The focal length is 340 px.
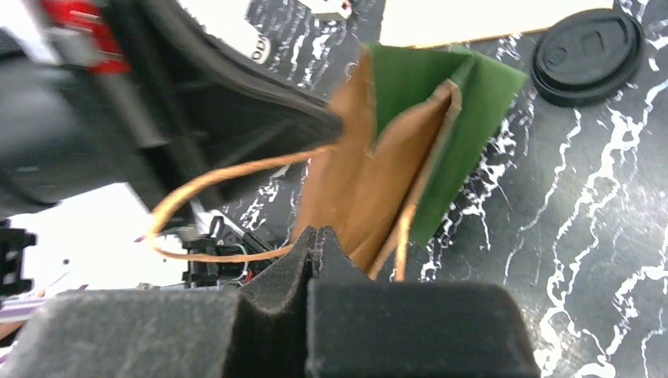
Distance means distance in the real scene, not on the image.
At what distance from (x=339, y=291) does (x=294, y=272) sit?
60 millimetres

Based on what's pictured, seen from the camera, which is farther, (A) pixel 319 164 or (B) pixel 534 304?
(B) pixel 534 304

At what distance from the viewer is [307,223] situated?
0.225m

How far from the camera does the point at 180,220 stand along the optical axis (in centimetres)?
14.3

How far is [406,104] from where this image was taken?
20.4 centimetres

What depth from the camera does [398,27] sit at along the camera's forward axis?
0.485 metres

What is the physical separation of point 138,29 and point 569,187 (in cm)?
38.1

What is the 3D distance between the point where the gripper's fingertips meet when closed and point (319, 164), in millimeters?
66

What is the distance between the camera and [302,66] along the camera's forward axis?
1.987 feet

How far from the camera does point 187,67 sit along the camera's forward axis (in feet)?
0.387

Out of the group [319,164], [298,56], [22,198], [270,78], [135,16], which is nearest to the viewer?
[135,16]

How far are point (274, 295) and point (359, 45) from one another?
20.69 inches

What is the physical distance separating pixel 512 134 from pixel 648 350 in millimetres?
230

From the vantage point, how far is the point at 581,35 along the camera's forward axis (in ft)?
1.037

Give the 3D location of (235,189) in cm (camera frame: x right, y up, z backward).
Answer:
(-4.8, 0.2, -16.6)

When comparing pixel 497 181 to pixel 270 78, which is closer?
pixel 270 78

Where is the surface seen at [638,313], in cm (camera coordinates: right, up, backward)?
(26.7, -10.6, -29.7)

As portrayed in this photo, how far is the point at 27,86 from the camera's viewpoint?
0.351ft

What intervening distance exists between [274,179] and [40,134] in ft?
1.662

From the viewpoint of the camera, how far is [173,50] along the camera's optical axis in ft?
0.366

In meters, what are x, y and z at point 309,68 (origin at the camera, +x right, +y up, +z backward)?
(-0.044, 0.217, -0.596)

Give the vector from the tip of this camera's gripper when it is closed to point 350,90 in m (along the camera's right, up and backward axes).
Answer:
(0.016, 0.070, -0.027)

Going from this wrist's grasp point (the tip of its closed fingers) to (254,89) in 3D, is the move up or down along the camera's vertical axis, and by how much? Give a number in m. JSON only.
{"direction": "up", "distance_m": 0.059}

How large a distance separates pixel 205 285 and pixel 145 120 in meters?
0.473

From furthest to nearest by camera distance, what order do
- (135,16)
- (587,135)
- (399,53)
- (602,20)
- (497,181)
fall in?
(497,181)
(587,135)
(602,20)
(399,53)
(135,16)

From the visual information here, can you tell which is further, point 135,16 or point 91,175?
point 91,175

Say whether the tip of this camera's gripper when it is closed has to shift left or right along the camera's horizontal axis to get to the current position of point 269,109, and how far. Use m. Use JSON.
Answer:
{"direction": "left", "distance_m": 0.022}
